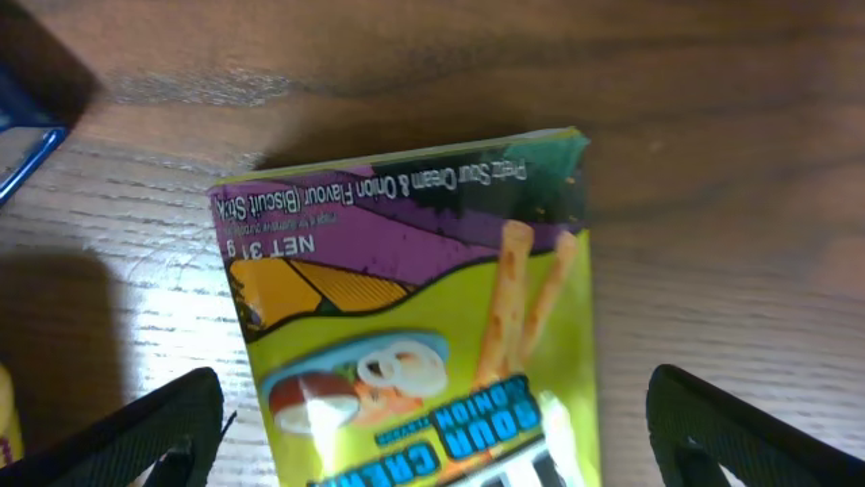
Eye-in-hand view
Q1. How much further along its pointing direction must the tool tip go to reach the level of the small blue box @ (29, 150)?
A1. 3.1 cm.

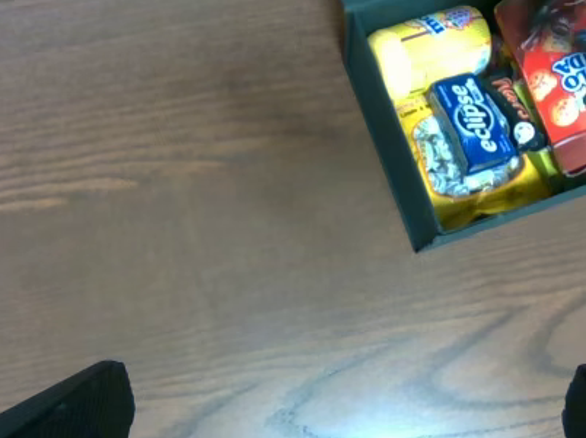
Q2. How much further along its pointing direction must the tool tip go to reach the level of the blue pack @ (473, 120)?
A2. 28.5 cm.

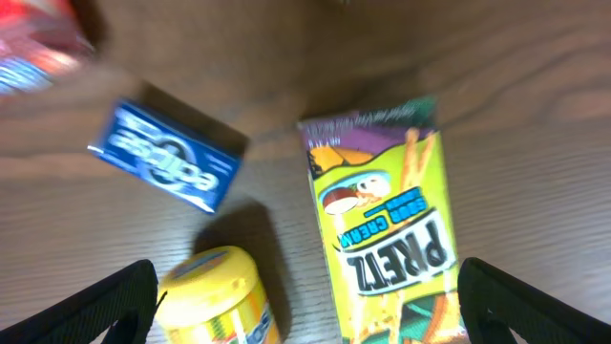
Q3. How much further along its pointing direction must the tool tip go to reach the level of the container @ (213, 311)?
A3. 4.2 cm.

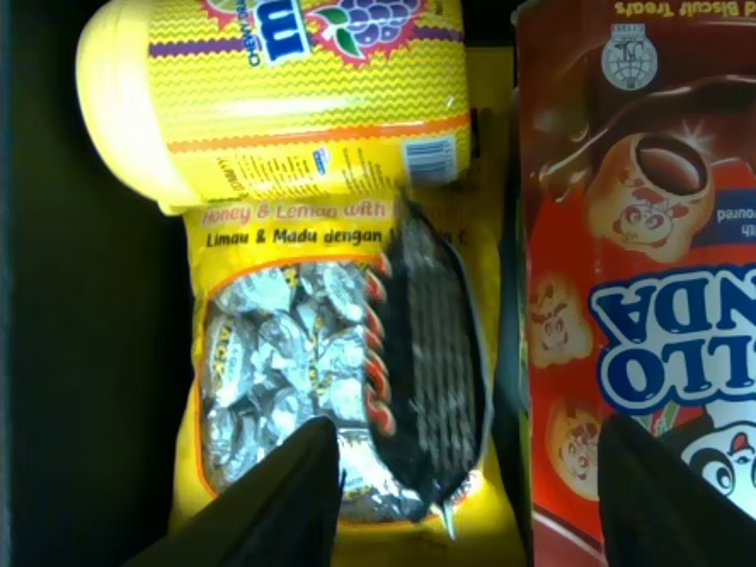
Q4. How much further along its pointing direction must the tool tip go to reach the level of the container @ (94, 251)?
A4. 5.5 cm.

